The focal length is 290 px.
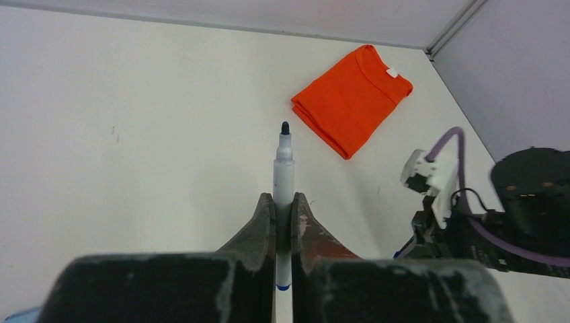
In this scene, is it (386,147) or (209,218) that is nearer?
(209,218)

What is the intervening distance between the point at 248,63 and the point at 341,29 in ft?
0.962

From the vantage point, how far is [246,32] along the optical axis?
60.5 centimetres

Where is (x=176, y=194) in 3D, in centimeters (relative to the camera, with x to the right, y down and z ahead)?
(-15.3, 4.4, 39.3)

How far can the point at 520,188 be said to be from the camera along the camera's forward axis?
0.228 metres

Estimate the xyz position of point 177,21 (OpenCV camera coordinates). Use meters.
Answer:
(-0.220, -0.277, 0.566)

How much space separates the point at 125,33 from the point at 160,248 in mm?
379

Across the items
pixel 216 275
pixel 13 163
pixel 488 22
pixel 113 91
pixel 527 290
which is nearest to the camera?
pixel 216 275

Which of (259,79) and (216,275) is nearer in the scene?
(216,275)

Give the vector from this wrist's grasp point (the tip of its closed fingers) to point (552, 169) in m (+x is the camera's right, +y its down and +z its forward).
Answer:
(0.206, -0.013, 0.074)

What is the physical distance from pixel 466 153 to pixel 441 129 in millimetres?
77

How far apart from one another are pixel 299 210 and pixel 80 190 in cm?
35.5

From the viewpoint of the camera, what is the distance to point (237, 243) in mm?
85

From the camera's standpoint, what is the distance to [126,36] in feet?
1.625

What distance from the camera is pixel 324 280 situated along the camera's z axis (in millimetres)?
33

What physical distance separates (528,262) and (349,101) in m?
0.396

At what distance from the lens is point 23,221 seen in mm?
321

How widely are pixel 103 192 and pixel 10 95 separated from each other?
188 mm

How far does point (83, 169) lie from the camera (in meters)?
0.368

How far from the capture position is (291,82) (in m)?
0.574

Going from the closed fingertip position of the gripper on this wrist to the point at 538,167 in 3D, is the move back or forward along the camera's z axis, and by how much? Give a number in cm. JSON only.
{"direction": "forward", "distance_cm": 8.0}

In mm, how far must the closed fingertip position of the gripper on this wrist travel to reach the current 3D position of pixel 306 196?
315

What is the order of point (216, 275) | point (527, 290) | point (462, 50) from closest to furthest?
1. point (216, 275)
2. point (527, 290)
3. point (462, 50)

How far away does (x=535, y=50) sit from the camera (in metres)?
0.653

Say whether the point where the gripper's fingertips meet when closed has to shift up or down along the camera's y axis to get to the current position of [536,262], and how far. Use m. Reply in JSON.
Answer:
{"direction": "down", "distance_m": 0.070}

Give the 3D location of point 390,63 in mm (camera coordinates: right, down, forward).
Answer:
(256, -249, 730)

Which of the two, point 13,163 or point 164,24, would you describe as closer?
point 13,163
